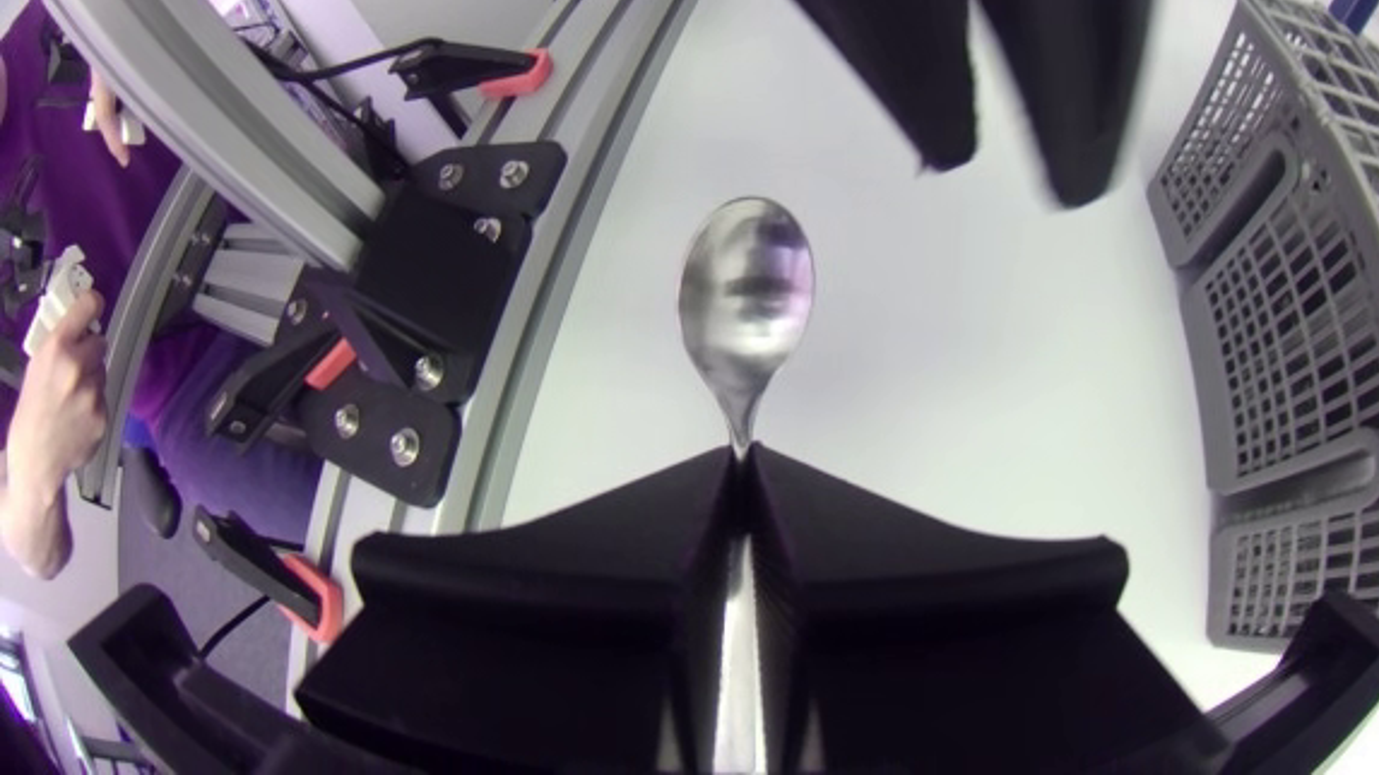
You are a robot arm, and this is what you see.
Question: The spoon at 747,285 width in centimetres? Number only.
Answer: 2.5

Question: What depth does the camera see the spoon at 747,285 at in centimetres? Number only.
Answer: 10.6

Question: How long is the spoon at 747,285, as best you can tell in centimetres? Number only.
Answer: 4.0

